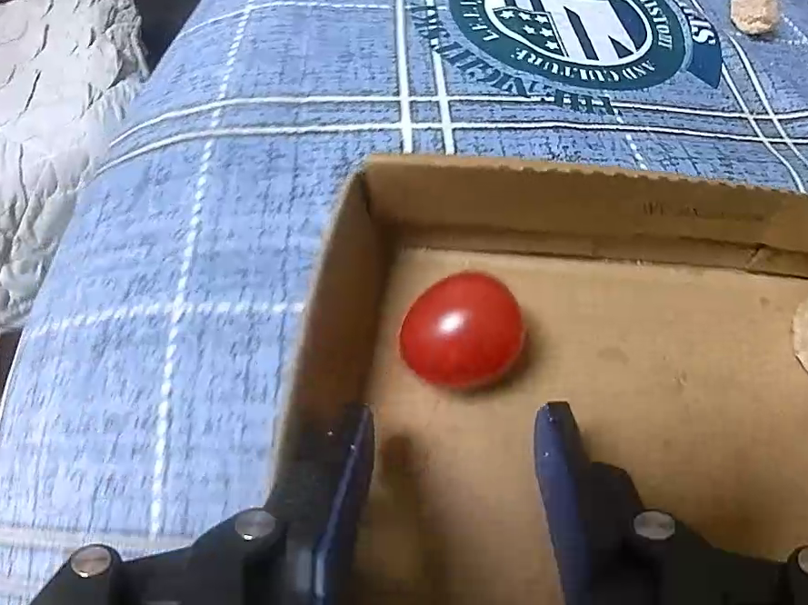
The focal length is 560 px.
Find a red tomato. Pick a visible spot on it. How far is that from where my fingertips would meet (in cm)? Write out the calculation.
Where the fingertips would meet: at (449, 418), depth ≈ 13.1 cm
Red tomato: at (462, 334), depth ≈ 12.8 cm
Ahead = object depth − fingertip depth = 12.8 − 13.1 = -0.3 cm
Right of the fingertips ≈ 0.3 cm
Down from the fingertips ≈ -2.1 cm
Distance = √(ahead² + right² + down²) = √((-0.3)² + 0.3² + (-2.1)²) = 2.1 cm
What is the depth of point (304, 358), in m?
0.114
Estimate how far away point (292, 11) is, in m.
0.228
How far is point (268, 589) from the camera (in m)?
0.069
